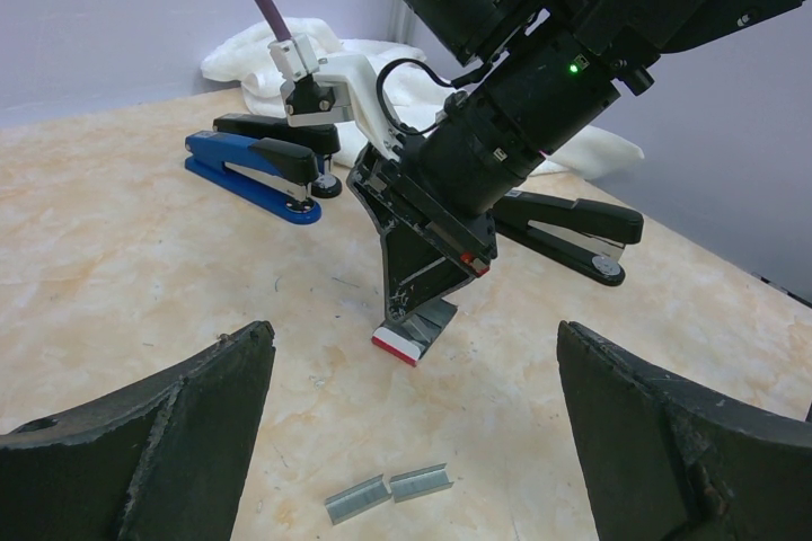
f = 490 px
Input: Is the blue stapler seen at x=264, y=168 located on the left relative to the gripper in this image?
Output: Yes.
Input: Project the fingertip-to-blue stapler seen at x=264, y=168 vector onto the approach axis: how long is it, in centimeters? Digits only.
Output: 27.6
